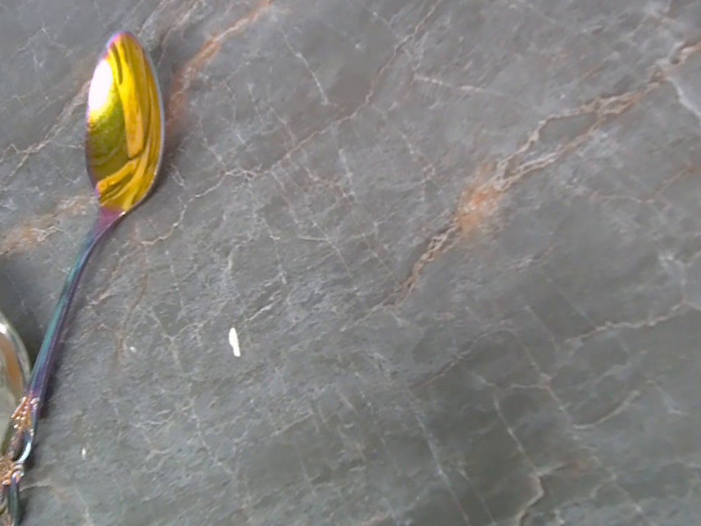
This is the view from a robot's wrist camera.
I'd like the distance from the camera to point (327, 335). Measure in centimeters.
around 14 centimeters

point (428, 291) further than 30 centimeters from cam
no

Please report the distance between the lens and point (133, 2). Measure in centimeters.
around 19 centimeters

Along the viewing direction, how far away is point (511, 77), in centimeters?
around 15 centimeters

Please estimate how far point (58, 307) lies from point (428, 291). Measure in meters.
around 0.13 meters

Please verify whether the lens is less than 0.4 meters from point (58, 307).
yes

